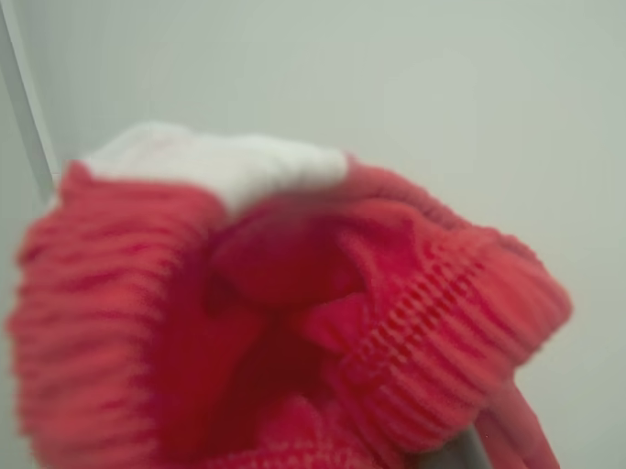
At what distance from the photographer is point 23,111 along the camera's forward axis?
71.6 cm

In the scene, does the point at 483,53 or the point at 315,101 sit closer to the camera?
the point at 483,53

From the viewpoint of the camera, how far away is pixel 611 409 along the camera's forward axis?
44.1cm

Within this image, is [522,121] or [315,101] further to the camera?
[315,101]

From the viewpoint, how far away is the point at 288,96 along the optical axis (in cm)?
55.1

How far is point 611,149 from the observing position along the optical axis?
399mm

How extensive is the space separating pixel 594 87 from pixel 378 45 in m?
0.217

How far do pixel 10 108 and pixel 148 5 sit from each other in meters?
0.261

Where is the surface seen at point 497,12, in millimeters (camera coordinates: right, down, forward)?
(171, -208, 426)

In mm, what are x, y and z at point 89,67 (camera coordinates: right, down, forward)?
(-294, -219, 676)

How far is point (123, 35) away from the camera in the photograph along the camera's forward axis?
25.12 inches

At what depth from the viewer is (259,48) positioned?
21.80 inches

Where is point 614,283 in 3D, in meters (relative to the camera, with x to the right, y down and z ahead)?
(0.304, 0.047, 0.416)

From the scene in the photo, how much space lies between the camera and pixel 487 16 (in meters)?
0.430

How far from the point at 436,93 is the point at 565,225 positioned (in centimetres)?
18.9

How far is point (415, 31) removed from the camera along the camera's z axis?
0.466m

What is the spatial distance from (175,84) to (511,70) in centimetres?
40.7

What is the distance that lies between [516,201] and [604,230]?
0.090 meters

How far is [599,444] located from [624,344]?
0.134 meters

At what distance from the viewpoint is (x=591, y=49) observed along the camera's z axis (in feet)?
1.289
